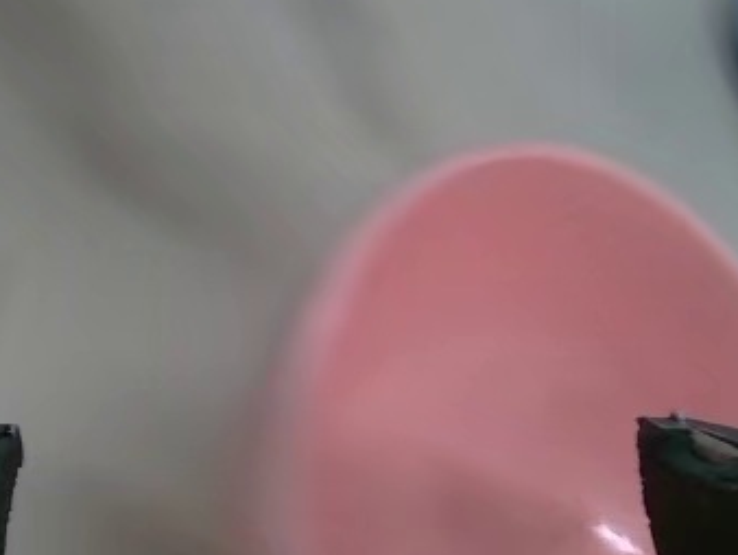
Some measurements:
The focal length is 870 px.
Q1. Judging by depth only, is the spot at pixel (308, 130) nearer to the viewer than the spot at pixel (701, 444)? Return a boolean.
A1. false

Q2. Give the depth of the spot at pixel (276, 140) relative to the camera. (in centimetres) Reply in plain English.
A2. Around 21.5cm.

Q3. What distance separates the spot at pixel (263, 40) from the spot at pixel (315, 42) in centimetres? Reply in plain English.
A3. Roughly 1.6cm.

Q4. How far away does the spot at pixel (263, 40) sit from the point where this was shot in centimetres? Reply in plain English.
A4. Its depth is about 22.6cm.

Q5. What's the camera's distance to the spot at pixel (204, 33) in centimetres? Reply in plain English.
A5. 21.7cm or so.

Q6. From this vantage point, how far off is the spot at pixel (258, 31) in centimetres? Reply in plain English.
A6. Around 22.6cm.

